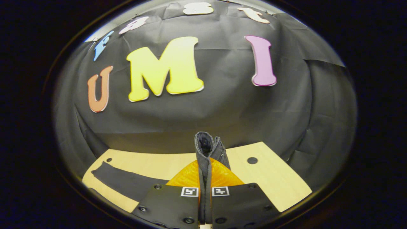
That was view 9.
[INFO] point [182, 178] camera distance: 8.9 centimeters.
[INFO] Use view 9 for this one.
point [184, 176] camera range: 9.1 centimeters.
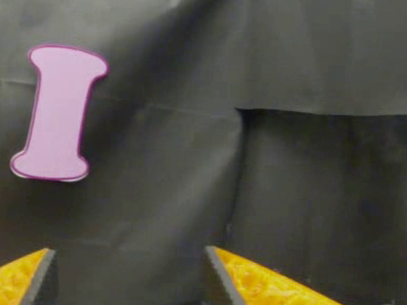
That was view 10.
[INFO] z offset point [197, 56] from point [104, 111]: 11.3 centimeters.
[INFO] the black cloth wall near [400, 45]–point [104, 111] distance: 63.5 centimeters.
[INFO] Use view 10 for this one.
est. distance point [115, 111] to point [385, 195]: 60.1 centimeters.
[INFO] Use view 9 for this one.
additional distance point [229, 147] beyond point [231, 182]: 55.2 centimeters.
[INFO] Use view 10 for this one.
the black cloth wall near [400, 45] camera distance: 56.2 centimeters.
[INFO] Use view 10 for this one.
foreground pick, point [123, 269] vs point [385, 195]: Point [385, 195].
